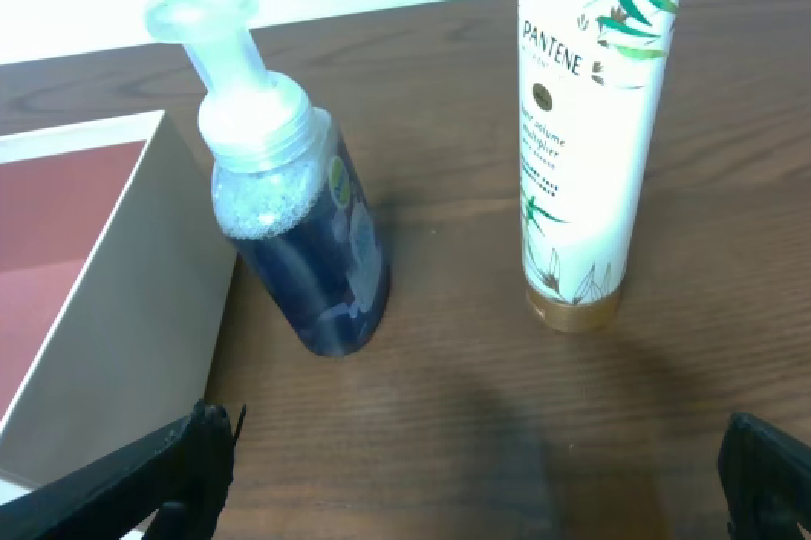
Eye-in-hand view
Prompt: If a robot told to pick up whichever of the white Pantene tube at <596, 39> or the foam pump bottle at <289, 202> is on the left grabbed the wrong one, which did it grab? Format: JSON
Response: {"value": "the white Pantene tube"}

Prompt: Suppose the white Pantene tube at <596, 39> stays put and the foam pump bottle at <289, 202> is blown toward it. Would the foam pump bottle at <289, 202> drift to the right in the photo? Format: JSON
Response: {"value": "yes"}

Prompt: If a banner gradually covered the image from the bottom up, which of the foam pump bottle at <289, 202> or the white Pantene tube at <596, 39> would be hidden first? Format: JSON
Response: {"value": "the foam pump bottle"}

